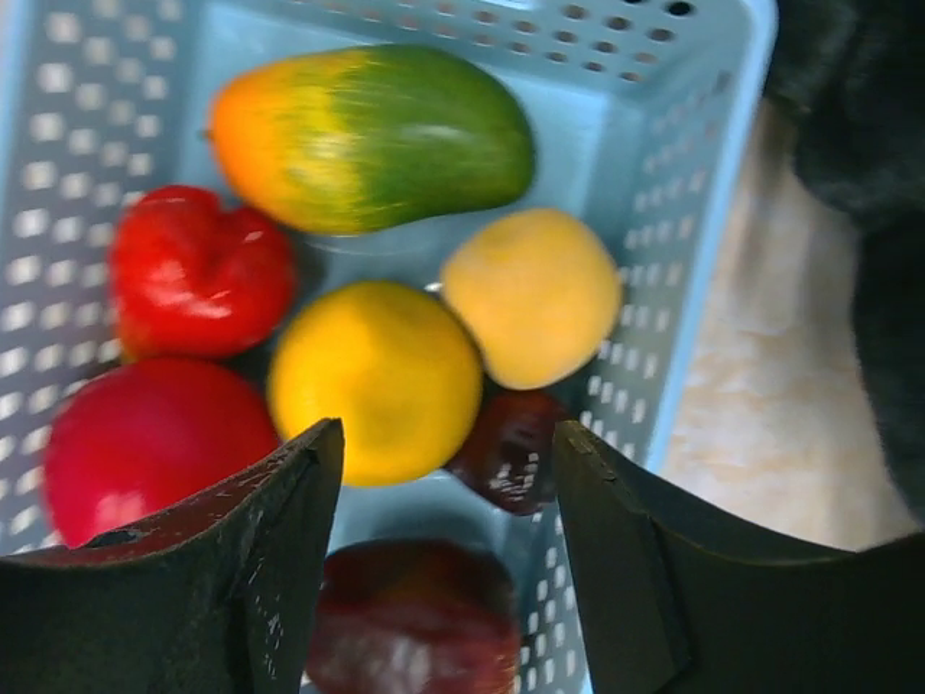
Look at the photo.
Question: To make the yellow fruit at (377, 357) bump the red fruit at (162, 427) by a sideways shove, should the shove go rightward or leftward, as the camera sees it?
Answer: leftward

Question: Split the photo with one vertical cut so the yellow fruit at (377, 357) and the red fruit at (162, 427) land in different parts: is the red fruit at (162, 427) in the right or left part?
Answer: left

